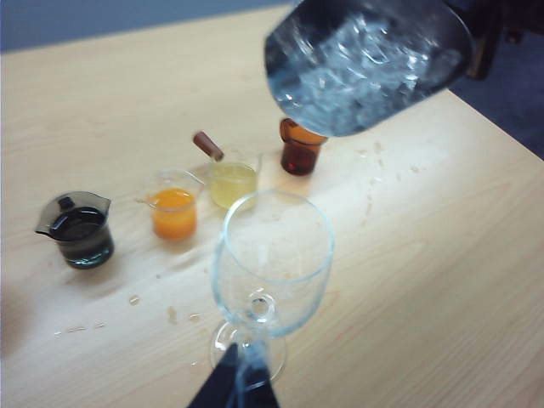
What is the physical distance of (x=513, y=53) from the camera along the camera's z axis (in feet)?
8.532

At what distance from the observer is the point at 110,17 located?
2.129 ft

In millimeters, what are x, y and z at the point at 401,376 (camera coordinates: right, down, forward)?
(121, 169, 383)

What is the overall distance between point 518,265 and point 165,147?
1.600ft

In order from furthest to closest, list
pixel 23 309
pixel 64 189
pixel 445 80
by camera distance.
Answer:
pixel 64 189
pixel 23 309
pixel 445 80

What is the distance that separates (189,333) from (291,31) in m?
0.286

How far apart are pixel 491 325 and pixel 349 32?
1.163ft

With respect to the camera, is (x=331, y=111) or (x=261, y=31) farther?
(x=261, y=31)

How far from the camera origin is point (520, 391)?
0.391m

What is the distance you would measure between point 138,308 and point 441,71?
0.341 metres

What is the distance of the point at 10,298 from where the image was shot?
37.2 cm

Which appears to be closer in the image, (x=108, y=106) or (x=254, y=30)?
(x=108, y=106)

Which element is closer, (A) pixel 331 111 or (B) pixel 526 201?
(A) pixel 331 111

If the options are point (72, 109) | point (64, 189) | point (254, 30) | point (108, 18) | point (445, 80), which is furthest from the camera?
point (254, 30)

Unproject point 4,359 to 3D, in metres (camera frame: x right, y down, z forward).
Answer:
(-0.242, 0.136, 0.339)

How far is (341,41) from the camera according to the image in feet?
0.900

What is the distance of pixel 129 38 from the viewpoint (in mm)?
673

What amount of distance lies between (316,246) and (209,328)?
0.159 metres

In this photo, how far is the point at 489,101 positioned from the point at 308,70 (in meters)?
2.289

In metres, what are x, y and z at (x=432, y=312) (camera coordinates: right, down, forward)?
(0.171, 0.120, 0.433)

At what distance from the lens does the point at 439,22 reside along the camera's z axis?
291 mm

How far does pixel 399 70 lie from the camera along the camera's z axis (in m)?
0.277

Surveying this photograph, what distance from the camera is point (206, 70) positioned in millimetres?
651
